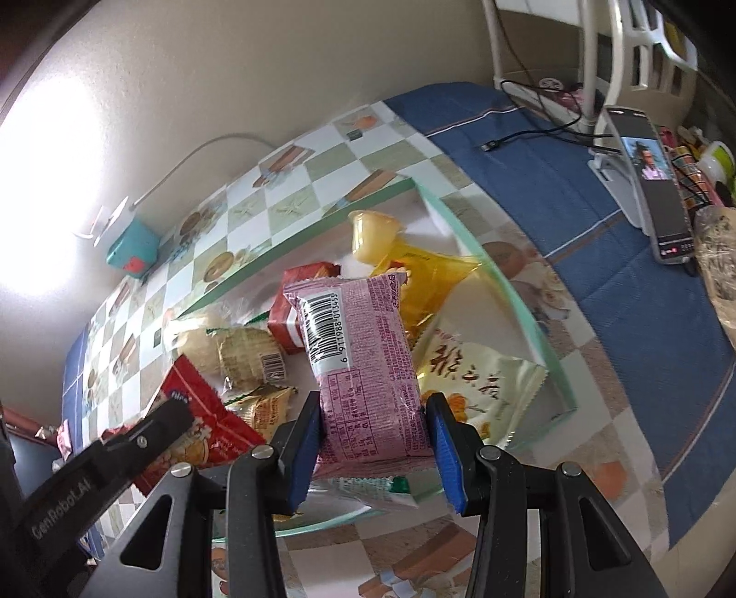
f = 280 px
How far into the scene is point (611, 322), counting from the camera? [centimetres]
15.8
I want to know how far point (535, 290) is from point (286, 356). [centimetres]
20.0
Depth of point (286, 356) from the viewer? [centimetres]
21.8
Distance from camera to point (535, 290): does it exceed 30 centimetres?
No.
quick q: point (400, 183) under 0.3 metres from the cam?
Yes.
